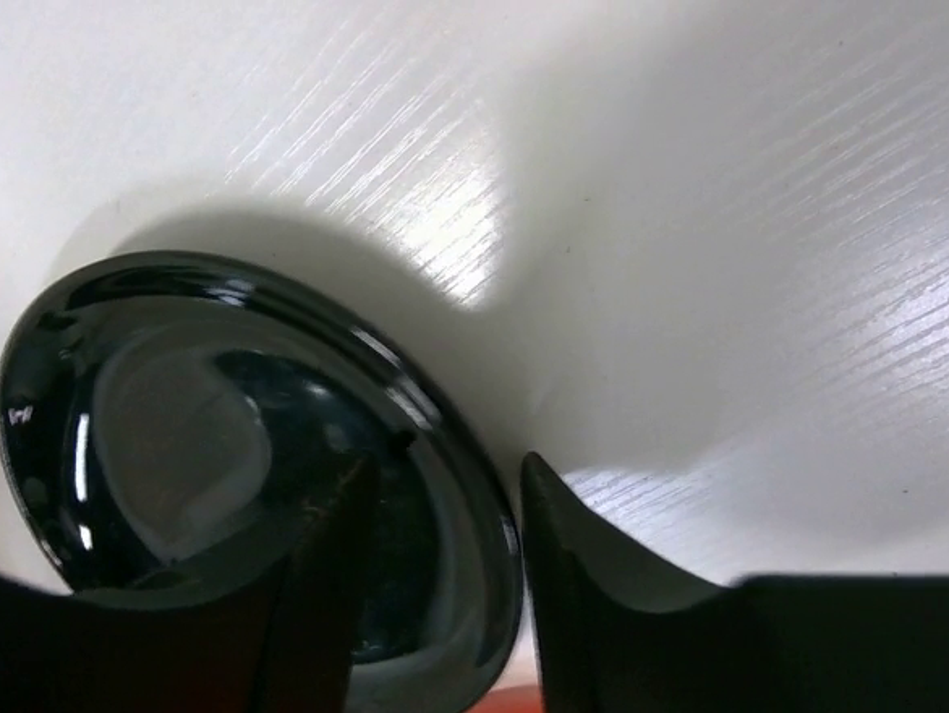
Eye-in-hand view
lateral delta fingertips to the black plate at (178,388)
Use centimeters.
left: 6.4 centimetres

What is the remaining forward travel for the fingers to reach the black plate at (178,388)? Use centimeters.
1.4 centimetres

